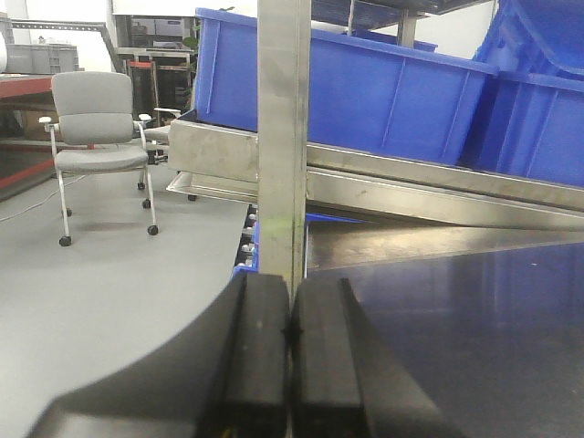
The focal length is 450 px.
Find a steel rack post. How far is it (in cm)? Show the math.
Position in the image: (284, 137)
Edge pixels: (258, 149), (306, 149)
Apparent size = 306 - 258 = 48 px
Real size ≈ 6.0 cm
Distance from the camera = focal length · real size / apparent size = 450 · 6.0 / 48 = 56.2 cm
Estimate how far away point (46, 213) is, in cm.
289.5
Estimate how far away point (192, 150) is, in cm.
63.5
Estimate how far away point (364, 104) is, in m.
0.721
